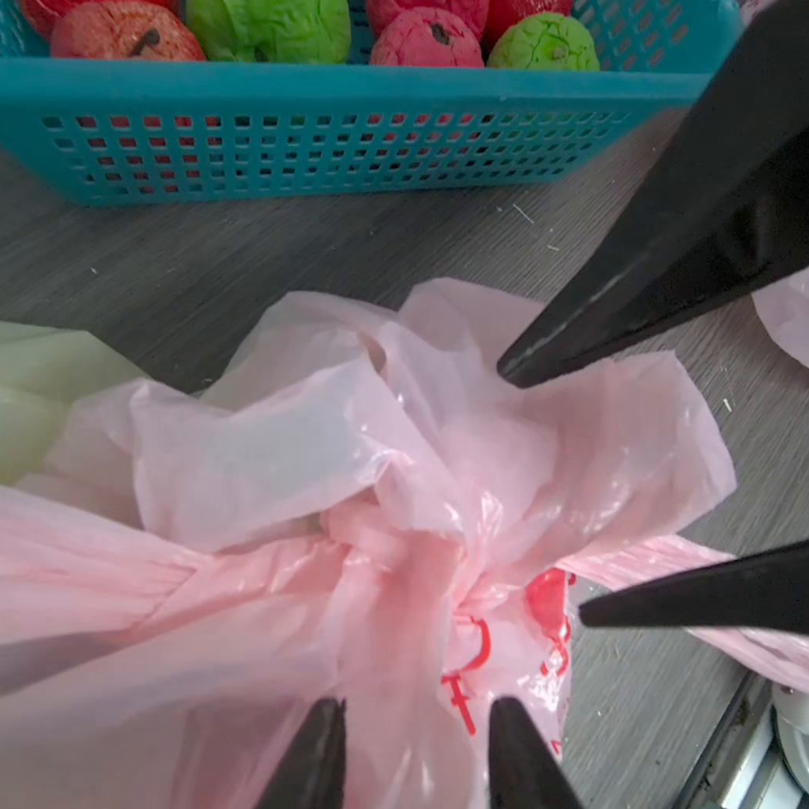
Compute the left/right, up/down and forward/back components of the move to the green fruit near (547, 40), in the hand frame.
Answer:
7.4 cm right, 13.8 cm up, 26.2 cm forward
